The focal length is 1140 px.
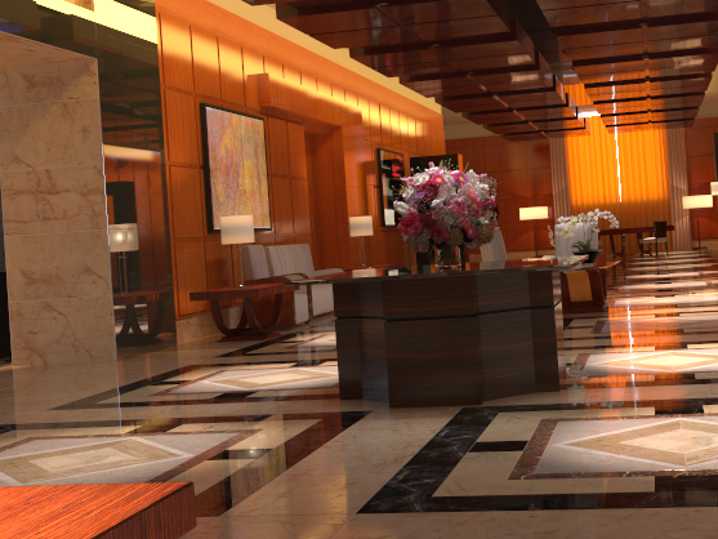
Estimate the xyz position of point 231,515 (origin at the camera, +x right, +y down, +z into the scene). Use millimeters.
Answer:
(-454, 878, 4169)

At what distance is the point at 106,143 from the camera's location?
413 inches

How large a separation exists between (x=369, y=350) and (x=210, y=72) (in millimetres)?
7211

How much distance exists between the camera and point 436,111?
27052 mm

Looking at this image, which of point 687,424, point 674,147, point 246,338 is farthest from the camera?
point 674,147

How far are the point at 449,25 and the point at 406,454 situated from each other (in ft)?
27.9

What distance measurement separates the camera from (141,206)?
11.1 metres

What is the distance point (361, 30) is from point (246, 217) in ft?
8.74

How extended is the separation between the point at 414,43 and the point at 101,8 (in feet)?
16.1

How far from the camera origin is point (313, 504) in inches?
166

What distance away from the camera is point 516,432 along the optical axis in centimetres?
536

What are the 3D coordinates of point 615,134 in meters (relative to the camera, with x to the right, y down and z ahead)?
(7.49, -3.93, 32.87)

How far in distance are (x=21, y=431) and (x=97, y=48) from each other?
481cm

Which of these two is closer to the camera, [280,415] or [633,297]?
[280,415]

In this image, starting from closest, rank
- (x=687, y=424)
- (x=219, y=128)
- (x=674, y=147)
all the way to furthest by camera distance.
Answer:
1. (x=687, y=424)
2. (x=219, y=128)
3. (x=674, y=147)

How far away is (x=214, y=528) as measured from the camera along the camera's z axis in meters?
4.00

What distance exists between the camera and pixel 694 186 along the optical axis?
32.4 m

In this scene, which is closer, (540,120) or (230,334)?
(230,334)

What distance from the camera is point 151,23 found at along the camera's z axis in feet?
37.9

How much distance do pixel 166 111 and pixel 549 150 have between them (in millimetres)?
22849

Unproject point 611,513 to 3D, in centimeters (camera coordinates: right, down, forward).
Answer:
(83, 80, 374)

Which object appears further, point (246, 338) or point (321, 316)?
point (321, 316)

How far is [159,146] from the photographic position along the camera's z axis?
1159 centimetres
